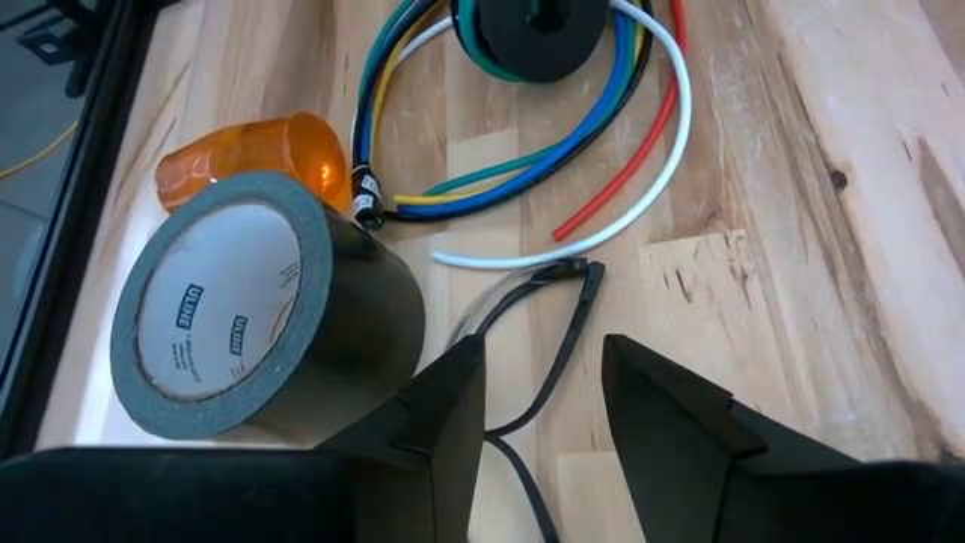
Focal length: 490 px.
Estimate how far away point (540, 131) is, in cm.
24.7
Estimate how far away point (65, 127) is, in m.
2.051
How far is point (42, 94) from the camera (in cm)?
222.5
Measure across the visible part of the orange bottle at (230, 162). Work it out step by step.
Physical span ~ 10.5 cm
Edge pixels: (159, 162), (344, 162)
Span in pixels = 344 - 159 = 185 px
